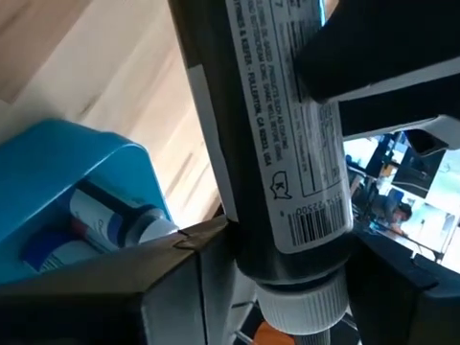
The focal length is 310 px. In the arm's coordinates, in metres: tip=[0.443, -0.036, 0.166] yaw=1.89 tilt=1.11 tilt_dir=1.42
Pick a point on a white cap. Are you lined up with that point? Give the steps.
White cap: pixel (306, 311)
Where the gripper would land, going straight down: (6, 97)
Error right in the image ≈ -0.027 m, after correcting for the viewing angle (in raw pixels, the point is right of the landing spot)
Error up in the image ≈ 0.004 m
Image right, in the arm's axes = (cos(yaw), sin(yaw)) = (cos(1.89), sin(1.89)) = (-0.314, 0.949)
Image up, in the arm's axes = (-sin(yaw), cos(yaw)) = (-0.949, -0.314)
Move = error right * image right + error up * image up = -0.027 * (-0.314, 0.949) + 0.004 * (-0.949, -0.314) = (0.005, -0.027) m
Goal = tip + move = (0.443, -0.036) + (0.005, -0.027) = (0.448, -0.063) m
Length of the move = sqrt(0.005^2 + (-0.027)^2) = 0.027 m
Lined up (within 0.02 m)? 0.027 >= 0.02, so no
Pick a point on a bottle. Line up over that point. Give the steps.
Bottle: pixel (55, 249)
Where the gripper would land, going straight down: (6, 97)
Error right in the image ≈ -0.034 m, after correcting for the viewing angle (in raw pixels, the point is right of the landing spot)
Error up in the image ≈ -0.089 m
Image right, in the arm's axes = (cos(yaw), sin(yaw)) = (cos(1.89), sin(1.89)) = (-0.314, 0.949)
Image up, in the arm's axes = (-sin(yaw), cos(yaw)) = (-0.949, -0.314)
Move = error right * image right + error up * image up = -0.034 * (-0.314, 0.949) + (-0.089) * (-0.949, -0.314) = (0.095, -0.004) m
Goal = tip + move = (0.443, -0.036) + (0.095, -0.004) = (0.538, -0.040) m
Length of the move = sqrt(0.095^2 + (-0.004)^2) = 0.095 m
Lined up already (within 0.02 m)? 0.095 >= 0.02, so no
